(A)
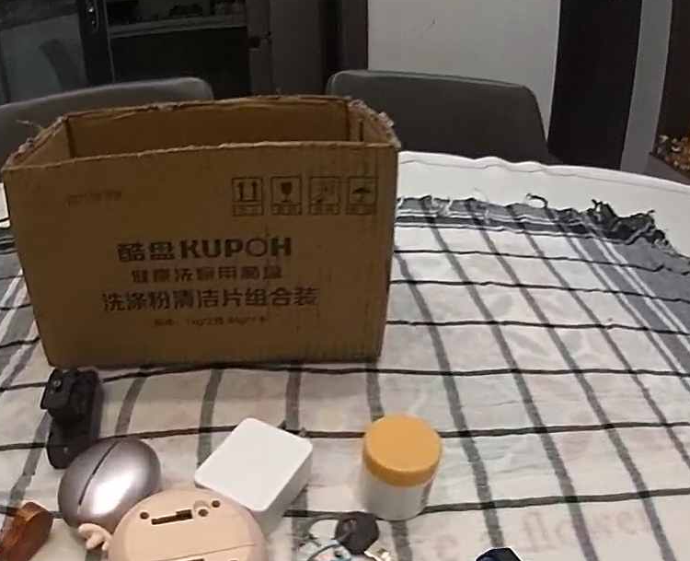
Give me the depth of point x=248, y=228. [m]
That's 0.321 m.

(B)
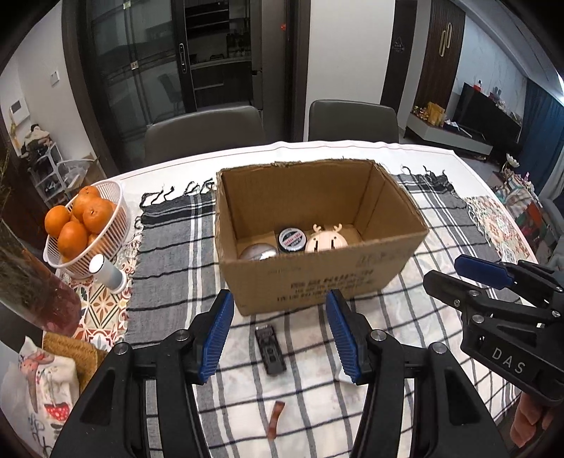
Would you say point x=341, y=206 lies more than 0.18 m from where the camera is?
yes

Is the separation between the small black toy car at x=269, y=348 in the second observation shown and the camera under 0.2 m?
no

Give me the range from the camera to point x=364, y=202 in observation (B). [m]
Estimated at 0.345 m.

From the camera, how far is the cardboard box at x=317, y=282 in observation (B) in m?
0.234 m, roughly.

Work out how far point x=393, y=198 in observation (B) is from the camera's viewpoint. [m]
The depth is 0.267 m.

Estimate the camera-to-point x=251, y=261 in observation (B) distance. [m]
Around 0.181 m.

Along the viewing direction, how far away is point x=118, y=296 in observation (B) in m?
Around 0.306 m.

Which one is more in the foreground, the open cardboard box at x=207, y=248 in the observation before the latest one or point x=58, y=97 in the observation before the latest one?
The open cardboard box at x=207, y=248 in the observation before the latest one sits closer.

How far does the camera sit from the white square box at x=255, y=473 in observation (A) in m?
Maybe 0.265 m.

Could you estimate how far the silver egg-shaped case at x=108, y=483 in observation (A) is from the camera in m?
The depth is 0.242 m.

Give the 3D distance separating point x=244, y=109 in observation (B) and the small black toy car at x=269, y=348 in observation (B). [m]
Just about 0.592 m.

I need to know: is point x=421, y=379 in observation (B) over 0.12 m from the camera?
no

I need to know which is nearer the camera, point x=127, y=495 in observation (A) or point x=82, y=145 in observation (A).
Point x=127, y=495 in observation (A), by the look of it.

